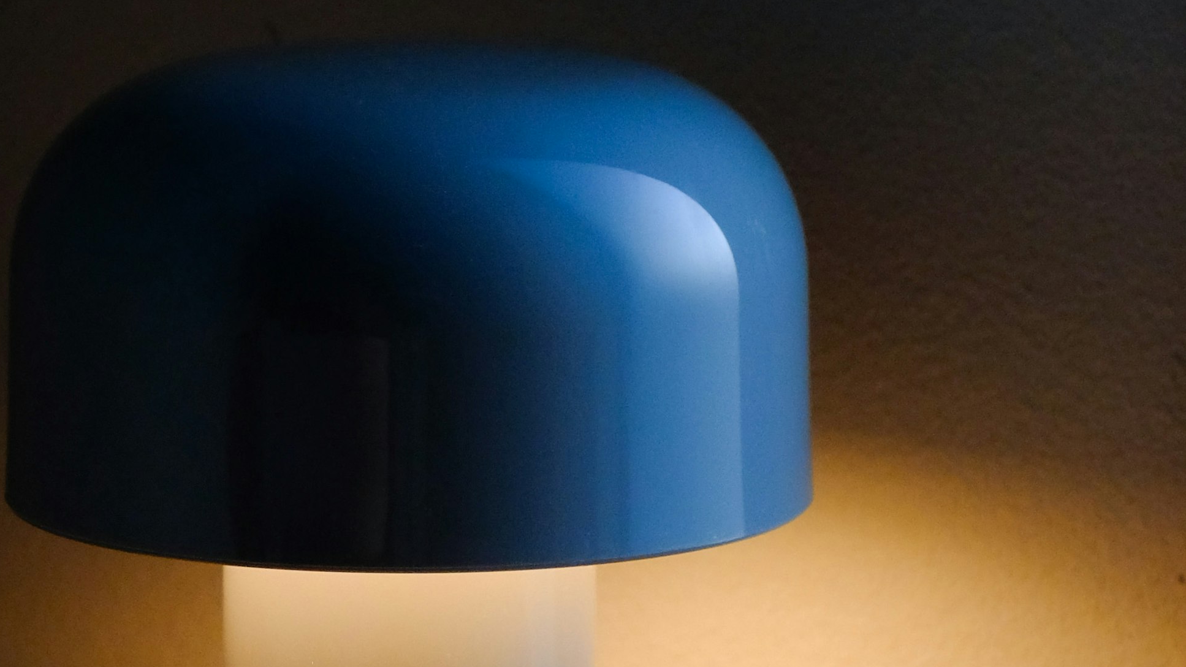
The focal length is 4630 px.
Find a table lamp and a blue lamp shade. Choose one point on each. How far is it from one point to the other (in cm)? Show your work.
Table lamp: pixel (412, 607), depth ≈ 74.4 cm
Blue lamp shade: pixel (409, 317), depth ≈ 69.2 cm
Offset across the image ≈ 4.9 cm
Depth offset = 74.4 - 69.2 = 5.2 cm
Distance = √(offset across the image² + depth offset²) = √(4.9² + 5.2²) = 7.1 cm
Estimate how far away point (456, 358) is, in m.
0.69
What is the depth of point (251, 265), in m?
0.70
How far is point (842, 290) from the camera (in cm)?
81.7
